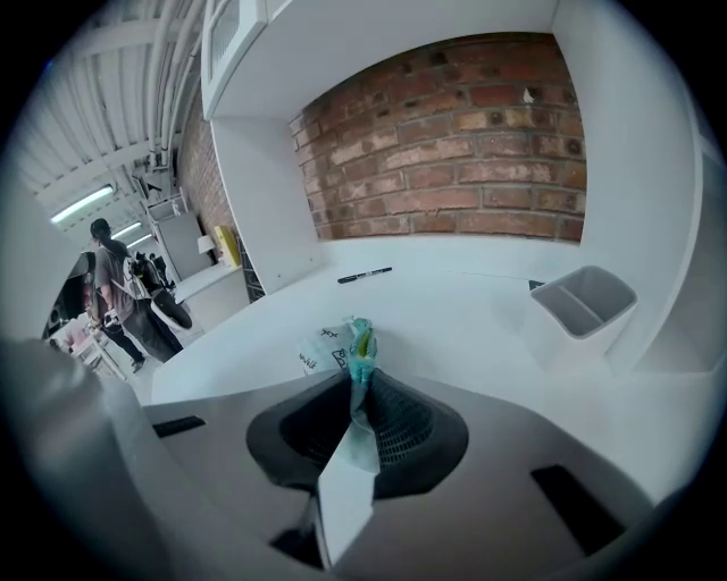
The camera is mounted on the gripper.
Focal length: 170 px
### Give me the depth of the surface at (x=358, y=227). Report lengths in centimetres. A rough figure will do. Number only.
54

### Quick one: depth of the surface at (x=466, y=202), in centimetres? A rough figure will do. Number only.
34

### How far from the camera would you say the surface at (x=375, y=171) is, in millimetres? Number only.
420

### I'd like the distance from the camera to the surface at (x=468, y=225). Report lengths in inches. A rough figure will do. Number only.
14

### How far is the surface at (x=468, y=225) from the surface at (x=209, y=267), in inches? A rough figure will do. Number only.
106

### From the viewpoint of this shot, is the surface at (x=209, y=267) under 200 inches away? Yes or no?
Yes.

